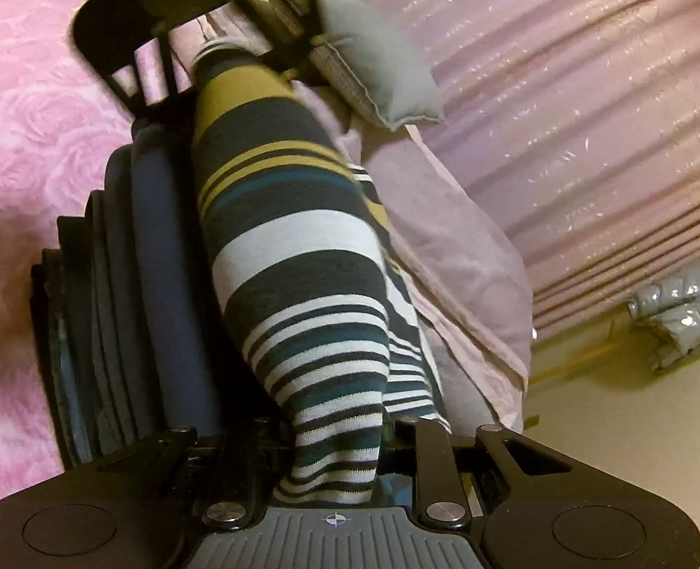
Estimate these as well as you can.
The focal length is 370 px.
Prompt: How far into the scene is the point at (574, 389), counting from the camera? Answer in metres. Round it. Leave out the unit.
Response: 1.61

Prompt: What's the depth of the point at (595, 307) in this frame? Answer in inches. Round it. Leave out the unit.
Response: 58

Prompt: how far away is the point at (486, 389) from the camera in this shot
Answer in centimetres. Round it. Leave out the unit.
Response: 69

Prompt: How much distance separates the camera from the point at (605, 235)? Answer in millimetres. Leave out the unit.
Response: 1393

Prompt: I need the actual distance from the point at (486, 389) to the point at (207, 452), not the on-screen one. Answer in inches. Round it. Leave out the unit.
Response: 28

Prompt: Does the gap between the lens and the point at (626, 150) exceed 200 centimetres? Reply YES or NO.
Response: NO

